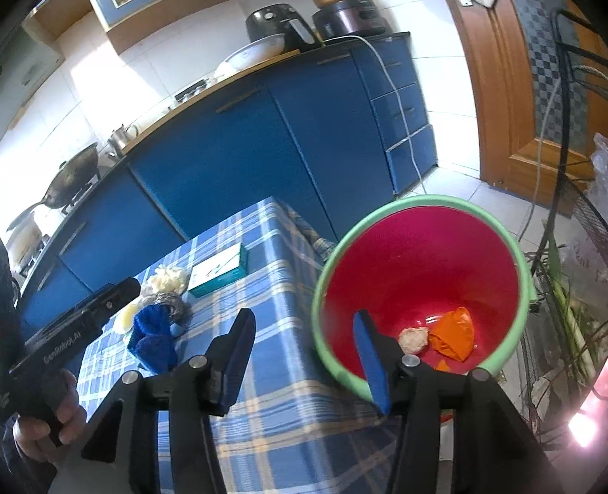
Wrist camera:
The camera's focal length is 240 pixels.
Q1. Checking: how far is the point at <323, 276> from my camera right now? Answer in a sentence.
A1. The point at <323, 276> appears at a camera distance of 300 millimeters.

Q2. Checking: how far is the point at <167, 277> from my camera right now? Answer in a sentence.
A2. The point at <167, 277> appears at a camera distance of 328 millimeters.

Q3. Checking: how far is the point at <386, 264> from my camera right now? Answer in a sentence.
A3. The point at <386, 264> appears at a camera distance of 351 millimeters.

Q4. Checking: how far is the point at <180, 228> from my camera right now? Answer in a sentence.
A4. The point at <180, 228> appears at a camera distance of 674 millimeters.

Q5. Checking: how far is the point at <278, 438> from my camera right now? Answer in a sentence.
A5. The point at <278, 438> appears at a camera distance of 144 millimeters.

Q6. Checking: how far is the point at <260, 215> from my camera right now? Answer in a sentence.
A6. The point at <260, 215> appears at a camera distance of 400 millimeters.

